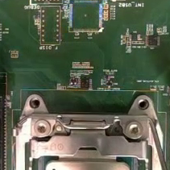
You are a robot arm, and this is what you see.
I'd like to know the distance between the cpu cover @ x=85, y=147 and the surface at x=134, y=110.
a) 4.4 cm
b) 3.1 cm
b
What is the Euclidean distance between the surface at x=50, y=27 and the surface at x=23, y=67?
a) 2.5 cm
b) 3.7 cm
a
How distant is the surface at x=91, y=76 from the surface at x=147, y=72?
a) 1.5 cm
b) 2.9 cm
b
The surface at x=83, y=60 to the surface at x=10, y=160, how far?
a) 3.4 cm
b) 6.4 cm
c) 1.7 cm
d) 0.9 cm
b
